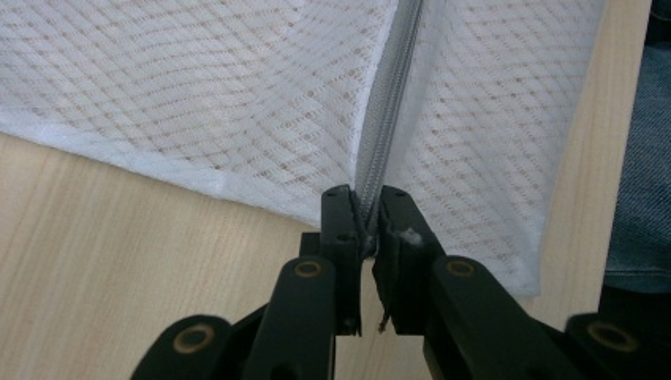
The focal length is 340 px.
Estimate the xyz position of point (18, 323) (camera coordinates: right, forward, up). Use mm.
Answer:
(-125, 134, -52)

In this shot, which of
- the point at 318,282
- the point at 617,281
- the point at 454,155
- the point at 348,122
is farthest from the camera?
the point at 617,281

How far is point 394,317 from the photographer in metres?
0.080

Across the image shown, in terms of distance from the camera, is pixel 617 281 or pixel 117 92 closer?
pixel 117 92

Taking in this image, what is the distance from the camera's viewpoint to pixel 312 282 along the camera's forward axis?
0.067 meters

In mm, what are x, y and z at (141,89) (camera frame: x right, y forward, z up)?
(-87, 153, 45)

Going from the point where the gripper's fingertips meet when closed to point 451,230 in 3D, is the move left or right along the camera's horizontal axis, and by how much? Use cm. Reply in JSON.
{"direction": "right", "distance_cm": 3.8}

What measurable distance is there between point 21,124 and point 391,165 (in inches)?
6.37

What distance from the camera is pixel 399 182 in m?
0.145

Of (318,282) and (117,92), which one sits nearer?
(318,282)

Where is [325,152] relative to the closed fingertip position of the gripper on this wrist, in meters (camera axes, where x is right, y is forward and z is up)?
(-0.014, 0.030, 0.023)

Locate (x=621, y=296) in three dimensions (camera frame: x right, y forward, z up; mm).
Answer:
(175, 209, -65)

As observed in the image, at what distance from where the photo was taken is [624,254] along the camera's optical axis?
187mm

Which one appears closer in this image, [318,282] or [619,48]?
[318,282]

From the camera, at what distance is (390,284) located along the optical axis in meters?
0.081

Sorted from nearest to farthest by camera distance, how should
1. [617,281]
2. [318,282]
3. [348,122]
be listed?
[318,282]
[348,122]
[617,281]

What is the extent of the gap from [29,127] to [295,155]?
0.117 meters

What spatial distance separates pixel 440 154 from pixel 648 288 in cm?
16.2

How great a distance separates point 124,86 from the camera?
0.153 meters

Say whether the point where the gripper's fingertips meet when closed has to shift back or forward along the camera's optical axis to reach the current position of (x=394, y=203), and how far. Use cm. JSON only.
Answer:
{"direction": "back", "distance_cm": 1.9}

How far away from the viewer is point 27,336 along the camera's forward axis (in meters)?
0.134

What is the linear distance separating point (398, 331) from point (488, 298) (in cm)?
2.7

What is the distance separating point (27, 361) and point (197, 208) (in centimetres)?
8.5

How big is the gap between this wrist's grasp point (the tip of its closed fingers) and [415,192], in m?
0.040

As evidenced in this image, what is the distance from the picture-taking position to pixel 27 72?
0.153m

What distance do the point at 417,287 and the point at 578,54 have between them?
0.484 ft

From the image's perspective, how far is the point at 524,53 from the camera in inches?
6.10
